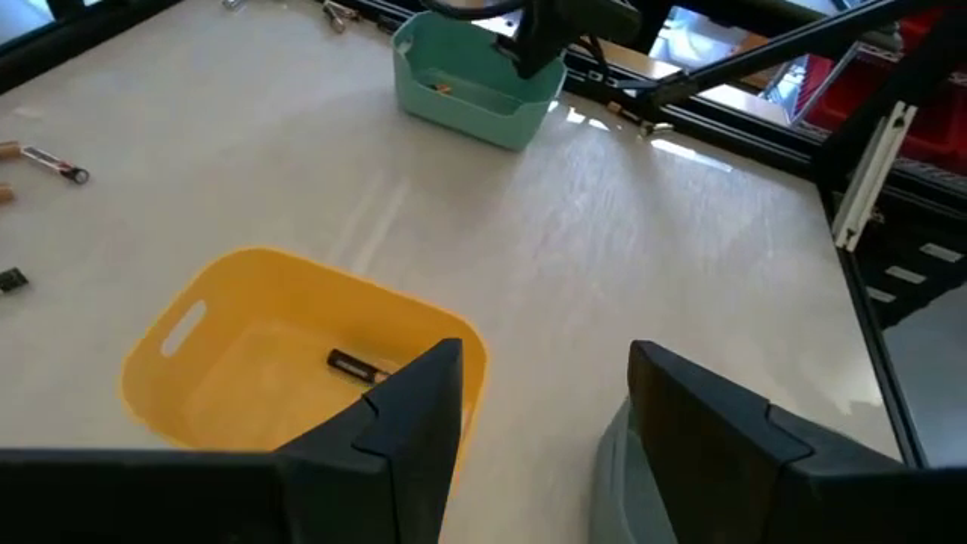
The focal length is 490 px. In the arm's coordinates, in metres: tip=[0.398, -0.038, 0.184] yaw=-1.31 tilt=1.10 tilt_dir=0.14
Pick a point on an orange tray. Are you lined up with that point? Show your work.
Orange tray: at (198, 327)
Spot straight below the gripper: below the picture
Error right in the picture ≈ -0.131 m
Error up in the picture ≈ 0.091 m
Picture right, in the arm's axes = (cos(yaw), sin(yaw)) = (cos(-1.31), sin(-1.31)) = (0.258, -0.966)
Picture up, in the arm's axes = (-sin(yaw), cos(yaw)) = (0.966, 0.258)
Move = error right * picture right + error up * picture up = -0.131 * (0.258, -0.966) + 0.091 * (0.966, 0.258) = (0.054, 0.150) m
Target = tip + move = (0.398, -0.038) + (0.054, 0.150) = (0.452, 0.112) m
Length of the move = sqrt(0.054^2 + 0.150^2) = 0.159 m
Lined up (within 0.02 m)? 0.159 >= 0.02, so no
